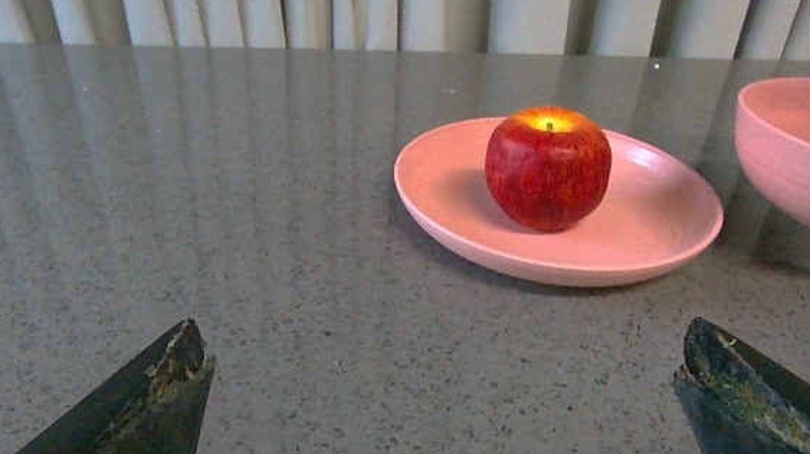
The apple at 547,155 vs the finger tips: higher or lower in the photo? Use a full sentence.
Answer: In the photo, the apple at 547,155 appears higher than the finger tips.
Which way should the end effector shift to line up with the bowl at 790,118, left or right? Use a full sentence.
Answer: From the hand's current position, the bowl at 790,118 is to the right.
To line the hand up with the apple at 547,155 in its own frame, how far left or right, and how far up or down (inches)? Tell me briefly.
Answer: Move 3.1 in to the right and 2.4 in down.
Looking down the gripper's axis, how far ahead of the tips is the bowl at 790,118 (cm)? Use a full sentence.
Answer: Ignoring sideways offset, the bowl at 790,118 is ahead of the fingertips along the approach axis by 28.1 cm.
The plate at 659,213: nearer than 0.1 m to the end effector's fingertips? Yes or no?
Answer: No.
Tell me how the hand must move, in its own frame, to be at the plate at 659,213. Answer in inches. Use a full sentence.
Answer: The gripper should go 6.5 in to the right, 4.4 in down and 9.0 in forward.
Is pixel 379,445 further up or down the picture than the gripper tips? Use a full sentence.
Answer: Pixel 379,445 is further down in the picture.
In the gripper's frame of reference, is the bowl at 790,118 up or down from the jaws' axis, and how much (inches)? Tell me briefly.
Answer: Shift 2.7 in down.
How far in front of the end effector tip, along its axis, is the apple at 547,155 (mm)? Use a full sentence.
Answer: The approach-axis offset between the TCP and the apple at 547,155 is 202 mm.
